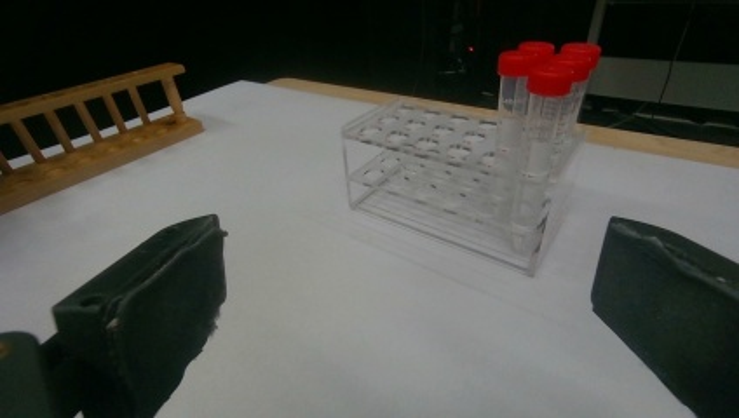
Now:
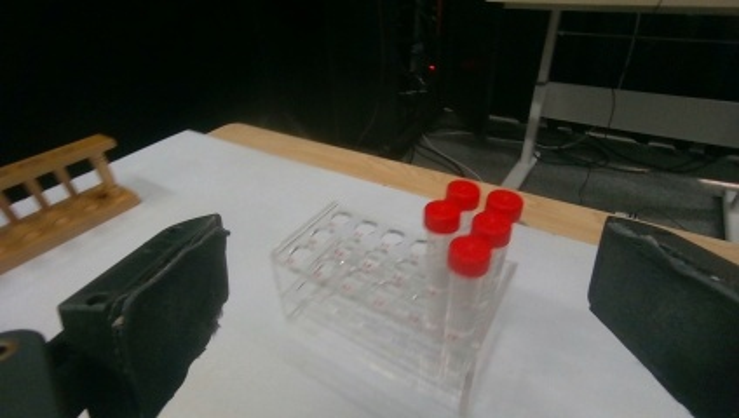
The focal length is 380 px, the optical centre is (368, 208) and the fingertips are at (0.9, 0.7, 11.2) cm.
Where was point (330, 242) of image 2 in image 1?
[397, 125]
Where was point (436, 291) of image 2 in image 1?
[508, 150]
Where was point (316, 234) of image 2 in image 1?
[383, 119]
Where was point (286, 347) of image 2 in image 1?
[352, 227]
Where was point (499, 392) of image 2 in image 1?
[567, 260]
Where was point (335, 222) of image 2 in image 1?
[400, 111]
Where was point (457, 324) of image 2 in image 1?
[531, 166]
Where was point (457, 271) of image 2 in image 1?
[536, 93]
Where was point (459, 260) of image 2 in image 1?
[541, 78]
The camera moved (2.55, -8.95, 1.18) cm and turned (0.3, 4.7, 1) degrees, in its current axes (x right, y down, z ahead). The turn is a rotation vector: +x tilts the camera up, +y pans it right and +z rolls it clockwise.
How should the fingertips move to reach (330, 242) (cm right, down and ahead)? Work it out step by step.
Match in image 1: (397, 125)
Lens distortion: small
Corrected for the turn = (397, 125) rotated by (-0.3, -4.7, -1) degrees = (364, 127)
Shift in y = 127 - 242 = -115 px
Pixels from centre = 127 - 208 = -81 px
Depth = (focal length * move down - pixels from centre * move ahead) / shift = (380 * (-8.95) - (-81) * 1.18) / (-115) = (-3401 - (-95.58)) / (-115) = -3305.42 / (-115) = 28.7 cm
Right of the camera = (x - centre x) * depth / focal length = (330 - 368) * 28.7 / 380 = -2.9 cm
Down from the camera = (y - centre y) * depth / focal length = (242 - 208) * 28.7 / 380 = 2.6 cm
From the fingertips = (right, down, depth) - fingertips = (-2.9, 2.6, 28.7) - (0.9, 0.7, 11.2) = (-3.8, 1.9, 17.5) cm
Between the fingers? no
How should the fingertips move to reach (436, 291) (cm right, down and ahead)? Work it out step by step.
Match in image 1: (508, 150)
Lens distortion: small
Corrected for the turn = (508, 150) rotated by (-0.3, -4.7, -1) degrees = (472, 151)
Shift in y = 151 - 291 = -140 px
Pixels from centre = 151 - 208 = -57 px
Depth = (focal length * move down - pixels from centre * move ahead) / shift = (380 * (-8.95) - (-57) * 1.18) / (-140) = (-3401 - (-67.26)) / (-140) = -3333.74 / (-140) = 23.8 cm
Right of the camera = (x - centre x) * depth / focal length = (436 - 368) * 23.8 / 380 = 4.3 cm
Down from the camera = (y - centre y) * depth / focal length = (291 - 208) * 23.8 / 380 = 5.2 cm
From the fingertips = (right, down, depth) - fingertips = (4.3, 5.2, 23.8) - (0.9, 0.7, 11.2) = (3.4, 4.5, 12.6) cm
Between the fingers? no
